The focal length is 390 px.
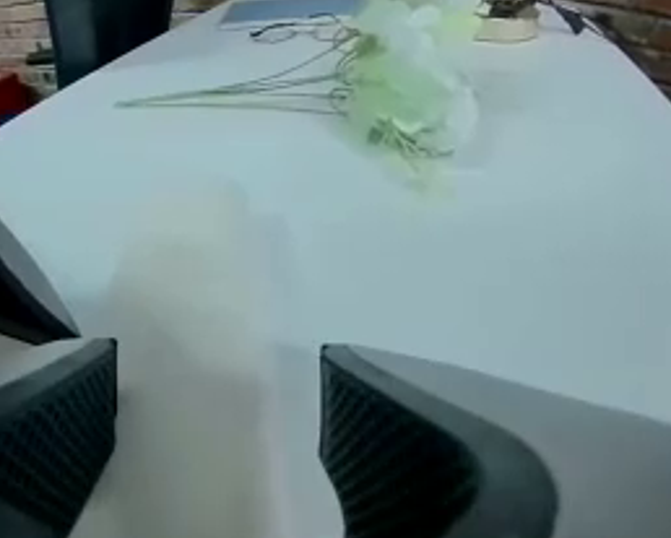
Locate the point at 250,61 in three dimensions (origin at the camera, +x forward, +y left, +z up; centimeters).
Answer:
(35.9, 7.9, 21.1)

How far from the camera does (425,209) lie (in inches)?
8.53

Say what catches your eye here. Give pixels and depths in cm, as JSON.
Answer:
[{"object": "case", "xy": [201, 383], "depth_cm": 14.4}]

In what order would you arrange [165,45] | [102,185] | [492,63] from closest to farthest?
[102,185], [492,63], [165,45]

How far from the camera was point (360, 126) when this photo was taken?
25.2 centimetres

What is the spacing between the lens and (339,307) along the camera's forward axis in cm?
17.3

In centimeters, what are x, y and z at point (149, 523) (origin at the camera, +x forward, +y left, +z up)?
(11.0, 5.1, -8.3)

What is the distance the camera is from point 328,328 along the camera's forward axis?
0.544ft

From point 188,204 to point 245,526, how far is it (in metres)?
0.160

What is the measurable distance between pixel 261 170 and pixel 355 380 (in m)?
0.175

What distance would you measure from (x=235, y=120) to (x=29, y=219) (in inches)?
6.47

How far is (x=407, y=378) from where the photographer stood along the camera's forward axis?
0.085 metres

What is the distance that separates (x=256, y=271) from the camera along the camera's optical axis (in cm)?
18.2

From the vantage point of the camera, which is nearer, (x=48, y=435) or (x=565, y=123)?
(x=48, y=435)

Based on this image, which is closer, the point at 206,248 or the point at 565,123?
the point at 206,248

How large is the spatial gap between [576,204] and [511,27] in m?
0.296

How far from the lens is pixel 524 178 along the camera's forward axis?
237 mm

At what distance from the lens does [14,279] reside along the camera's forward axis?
107 millimetres
